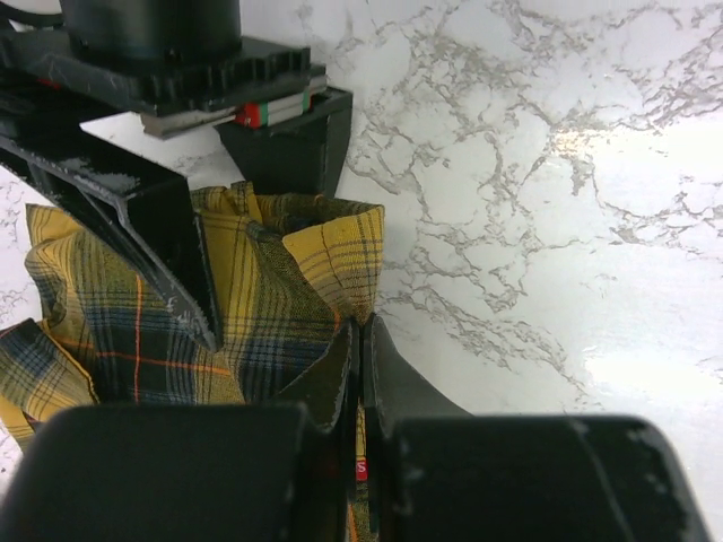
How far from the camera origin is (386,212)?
0.21 meters

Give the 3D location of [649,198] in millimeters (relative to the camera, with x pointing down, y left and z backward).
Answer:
(-30, -112, -174)

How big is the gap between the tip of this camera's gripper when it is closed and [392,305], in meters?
0.07

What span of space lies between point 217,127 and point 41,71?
0.08 metres

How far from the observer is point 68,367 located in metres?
0.24

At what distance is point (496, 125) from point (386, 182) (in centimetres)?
5.4

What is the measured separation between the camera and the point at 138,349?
0.25 metres

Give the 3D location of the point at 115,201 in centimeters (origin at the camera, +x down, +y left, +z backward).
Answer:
(-1.9, 6.8, -11.8)

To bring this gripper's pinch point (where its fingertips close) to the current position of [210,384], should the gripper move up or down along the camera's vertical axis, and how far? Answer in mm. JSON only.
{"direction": "down", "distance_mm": 42}

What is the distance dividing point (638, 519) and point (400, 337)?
0.19 meters

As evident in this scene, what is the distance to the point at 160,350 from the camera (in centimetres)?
24.3

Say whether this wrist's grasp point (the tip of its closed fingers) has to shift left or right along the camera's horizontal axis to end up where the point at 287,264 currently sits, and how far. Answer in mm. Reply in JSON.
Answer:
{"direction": "left", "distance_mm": 30}

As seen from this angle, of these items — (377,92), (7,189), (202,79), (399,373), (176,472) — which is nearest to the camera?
(176,472)

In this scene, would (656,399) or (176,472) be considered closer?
(176,472)

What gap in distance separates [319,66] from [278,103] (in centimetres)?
3.4

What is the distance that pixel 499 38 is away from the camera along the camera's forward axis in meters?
0.18

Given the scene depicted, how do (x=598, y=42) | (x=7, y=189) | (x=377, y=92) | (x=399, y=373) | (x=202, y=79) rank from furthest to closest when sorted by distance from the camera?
(x=7, y=189)
(x=377, y=92)
(x=598, y=42)
(x=202, y=79)
(x=399, y=373)

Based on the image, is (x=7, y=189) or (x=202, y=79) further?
(x=7, y=189)

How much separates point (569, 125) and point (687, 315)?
90 mm

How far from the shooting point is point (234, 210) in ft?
0.67

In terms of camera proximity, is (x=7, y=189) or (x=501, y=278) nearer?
(x=501, y=278)

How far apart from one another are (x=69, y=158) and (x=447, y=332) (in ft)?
0.53

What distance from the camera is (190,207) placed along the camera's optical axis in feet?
0.44

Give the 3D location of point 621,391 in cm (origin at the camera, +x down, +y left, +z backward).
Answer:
(5.1, -10.9, -18.7)

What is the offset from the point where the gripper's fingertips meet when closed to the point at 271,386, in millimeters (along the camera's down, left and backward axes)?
(28, 38, -33)

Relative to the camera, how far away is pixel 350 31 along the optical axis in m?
0.20

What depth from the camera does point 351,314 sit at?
0.493ft
